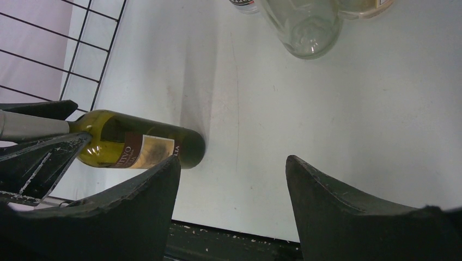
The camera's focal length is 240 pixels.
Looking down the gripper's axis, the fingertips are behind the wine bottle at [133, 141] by 99 millimetres.
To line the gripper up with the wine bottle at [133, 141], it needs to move 127 millimetres left.
